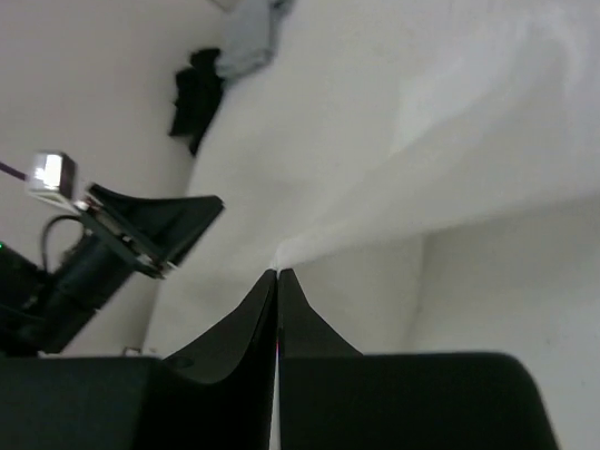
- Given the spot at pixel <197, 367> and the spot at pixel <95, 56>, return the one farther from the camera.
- the spot at pixel <95, 56>
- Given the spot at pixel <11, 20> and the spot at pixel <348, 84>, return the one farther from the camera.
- the spot at pixel <11, 20>
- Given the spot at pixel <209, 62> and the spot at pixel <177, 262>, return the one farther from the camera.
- the spot at pixel <209, 62>
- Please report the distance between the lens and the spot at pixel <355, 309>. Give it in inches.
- 17.1 in or so.
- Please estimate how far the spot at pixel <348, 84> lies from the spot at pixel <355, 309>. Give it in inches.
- About 11.7 in, straight-line.
